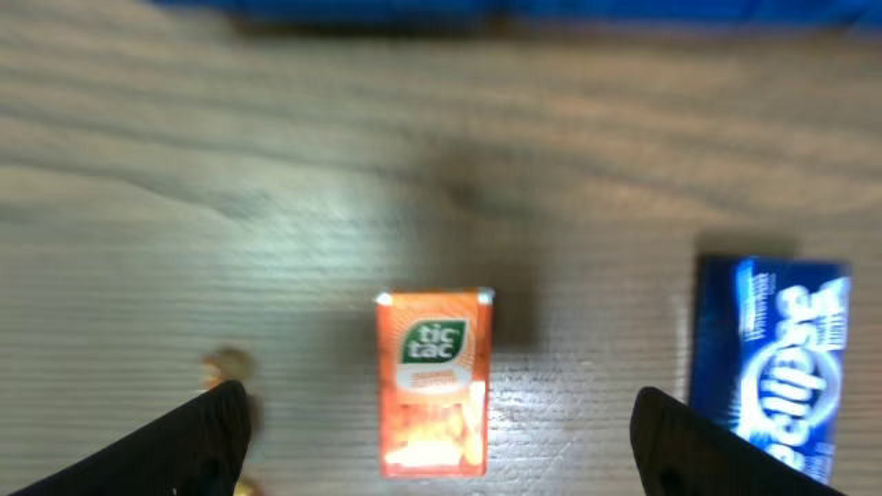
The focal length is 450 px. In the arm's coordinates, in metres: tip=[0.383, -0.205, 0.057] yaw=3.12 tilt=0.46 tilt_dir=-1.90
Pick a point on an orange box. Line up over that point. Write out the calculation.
Orange box: at (433, 324)
Spot straight below the gripper: (419, 354)
Error right in the image ≈ 0.005 m
Error up in the image ≈ 0.010 m
Image right, in the arm's axes = (cos(yaw), sin(yaw)) = (cos(3.12), sin(3.12)) = (-1.000, 0.022)
Image up, in the arm's axes = (-sin(yaw), cos(yaw)) = (-0.022, -1.000)
Move = error right · image right + error up · image up = 0.005 · (-1.000, 0.022) + 0.010 · (-0.022, -1.000) = (-0.005, -0.010) m
Goal = tip + move = (0.383, -0.205) + (-0.005, -0.010) = (0.378, -0.215) m
Length of the move = √((-0.005)² + (-0.010)²) = 0.011 m
Lined up before the move (within 0.02 m)? 0.011 < 0.02, so yes
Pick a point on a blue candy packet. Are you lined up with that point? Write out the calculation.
Blue candy packet: at (773, 301)
Spot straight below the gripper: (419, 354)
Error right in the image ≈ 0.115 m
Error up in the image ≈ 0.019 m
Image right, in the arm's axes = (cos(yaw), sin(yaw)) = (cos(3.12), sin(3.12)) = (-1.000, 0.022)
Image up, in the arm's axes = (-sin(yaw), cos(yaw)) = (-0.022, -1.000)
Move = error right · image right + error up · image up = 0.115 · (-1.000, 0.022) + 0.019 · (-0.022, -1.000) = (-0.115, -0.016) m
Goal = tip + move = (0.383, -0.205) + (-0.115, -0.016) = (0.268, -0.221) m
Length of the move = √((-0.115)² + (-0.016)²) = 0.116 m
Lined up (within 0.02 m)? 0.116 ≥ 0.02, so no
